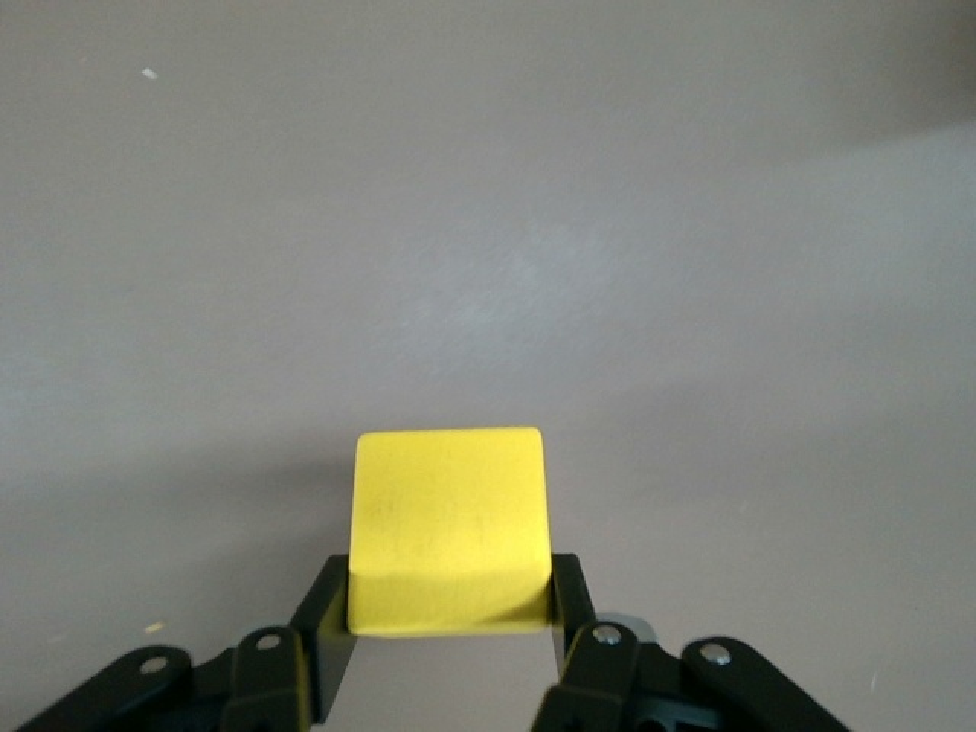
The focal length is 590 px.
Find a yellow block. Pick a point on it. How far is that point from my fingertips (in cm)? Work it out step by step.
Where the fingertips would meet: at (452, 583), depth ≈ 16.4 cm
Yellow block: at (449, 552), depth ≈ 14.0 cm
Ahead = object depth - fingertip depth = 14.0 - 16.4 = -2.4 cm
Right of the fingertips ≈ 0.1 cm
Down from the fingertips ≈ -1.6 cm
Straight-line distance = √(ahead² + right² + down²) = √((-2.4)² + 0.1² + (-1.6)²) = 2.9 cm
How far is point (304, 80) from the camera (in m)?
0.29
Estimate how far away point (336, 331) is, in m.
0.30
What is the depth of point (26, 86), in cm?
27.9
